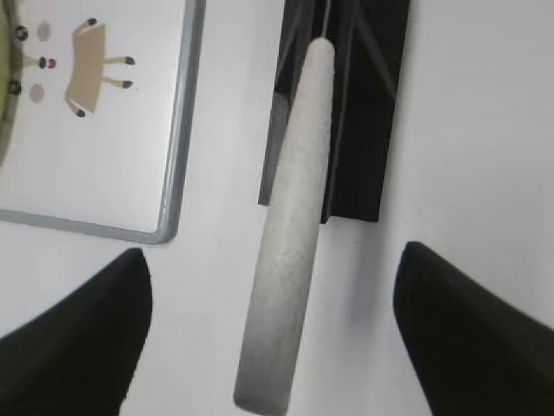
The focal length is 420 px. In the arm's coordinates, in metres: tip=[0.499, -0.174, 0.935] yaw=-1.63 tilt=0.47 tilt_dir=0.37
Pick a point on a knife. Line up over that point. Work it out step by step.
Knife: at (290, 234)
Going straight down, the gripper lands at: (281, 273)
Error right in the picture ≈ 0.002 m
Error up in the picture ≈ 0.012 m
Picture right, in the arm's axes = (cos(yaw), sin(yaw)) = (cos(-1.63), sin(-1.63)) = (-0.059, -0.998)
Picture up, in the arm's axes = (-sin(yaw), cos(yaw)) = (0.998, -0.059)
Move = error right * picture right + error up * picture up = 0.002 * (-0.059, -0.998) + 0.012 * (0.998, -0.059) = (0.012, -0.003) m
Goal = tip + move = (0.499, -0.174) + (0.012, -0.003) = (0.511, -0.177) m
Length of the move = sqrt(0.012^2 + (-0.003)^2) = 0.012 m
Lined up before moving (within 0.02 m)? 0.012 < 0.02, so yes
